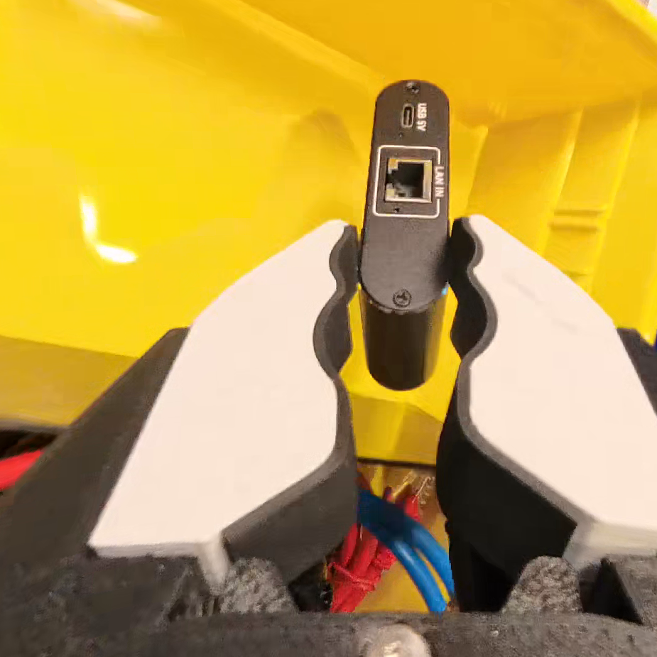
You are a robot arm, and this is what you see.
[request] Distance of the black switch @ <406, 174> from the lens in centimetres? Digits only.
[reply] 13.9
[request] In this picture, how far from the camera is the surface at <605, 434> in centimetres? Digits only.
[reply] 7.3
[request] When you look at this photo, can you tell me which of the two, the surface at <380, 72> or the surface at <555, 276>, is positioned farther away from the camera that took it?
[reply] surface at <380, 72>
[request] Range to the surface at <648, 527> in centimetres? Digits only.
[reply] 6.3
